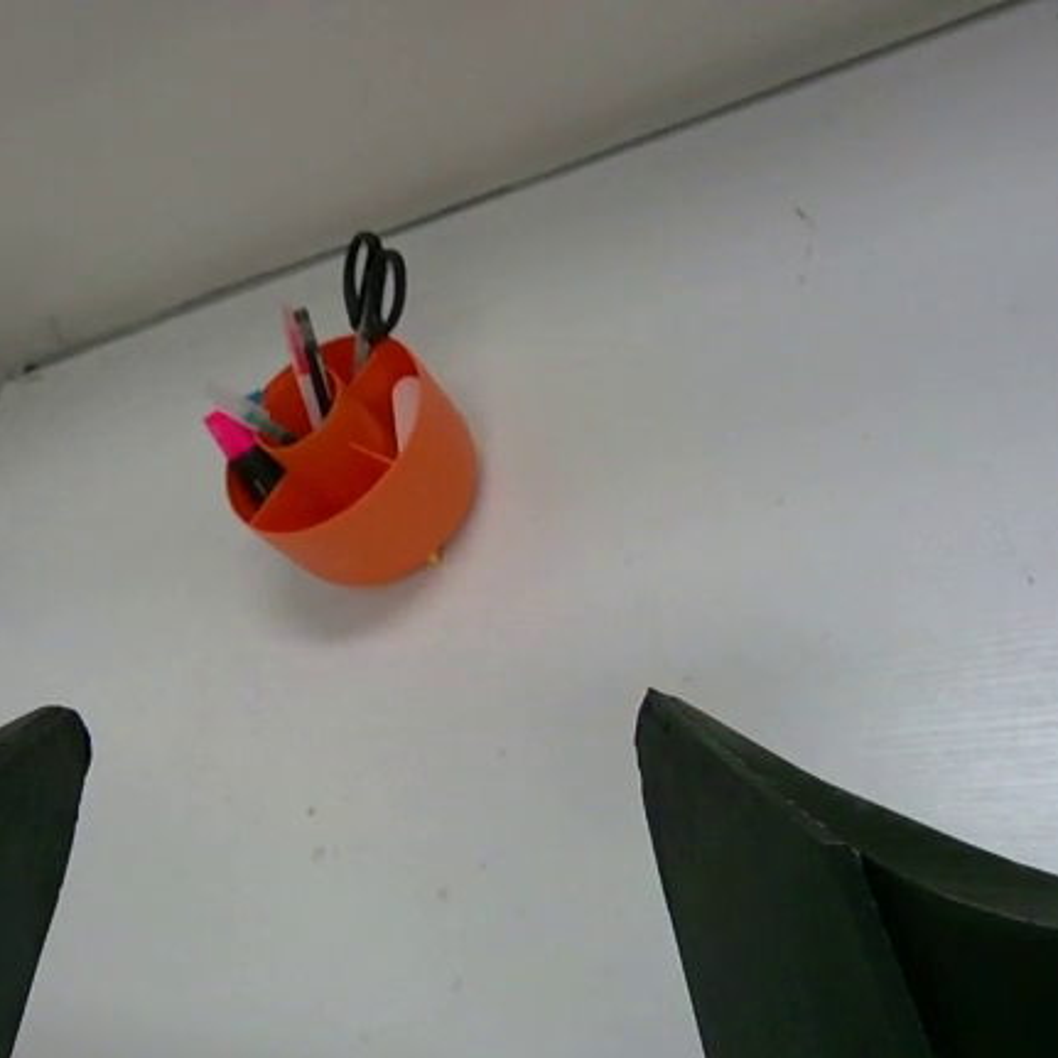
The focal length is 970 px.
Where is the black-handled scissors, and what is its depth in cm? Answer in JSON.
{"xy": [374, 268], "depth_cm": 58.2}
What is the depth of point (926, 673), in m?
0.446
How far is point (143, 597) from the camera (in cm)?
77.2
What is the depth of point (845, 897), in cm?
8.0
